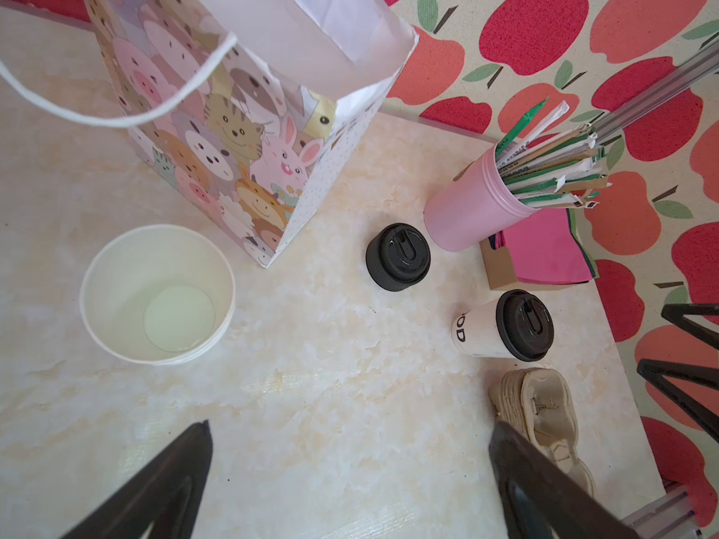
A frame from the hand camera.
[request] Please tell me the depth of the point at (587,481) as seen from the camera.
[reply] 421 millimetres.
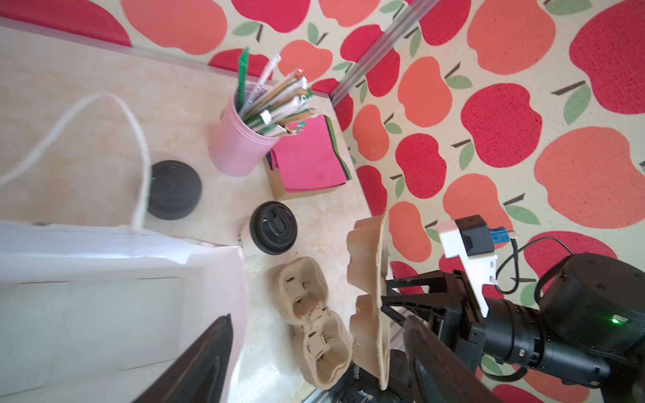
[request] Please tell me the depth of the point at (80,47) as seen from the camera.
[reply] 399 millimetres.
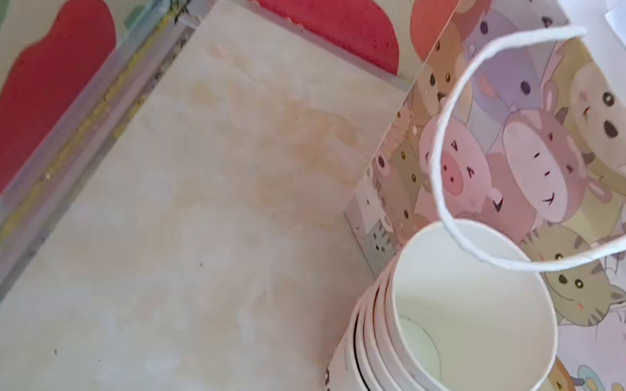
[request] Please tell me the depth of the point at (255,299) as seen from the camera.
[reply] 386 millimetres.
